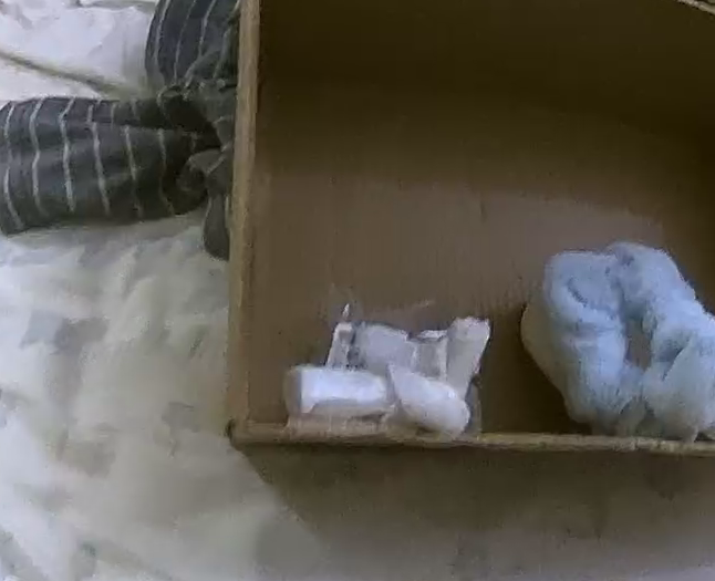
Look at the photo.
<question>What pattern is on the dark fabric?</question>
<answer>It has thin, light stripes.</answer>
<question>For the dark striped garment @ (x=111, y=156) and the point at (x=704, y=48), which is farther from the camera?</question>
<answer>dark striped garment @ (x=111, y=156)</answer>
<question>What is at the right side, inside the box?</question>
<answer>A fluffy light blue scrunchie.</answer>
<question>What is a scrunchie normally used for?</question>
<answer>It is used for tying back hair.</answer>
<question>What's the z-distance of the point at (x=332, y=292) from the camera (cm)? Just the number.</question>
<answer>29.3</answer>
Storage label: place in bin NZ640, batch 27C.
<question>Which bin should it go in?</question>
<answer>It should go in bin NZ640.</answer>
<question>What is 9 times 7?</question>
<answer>63</answer>
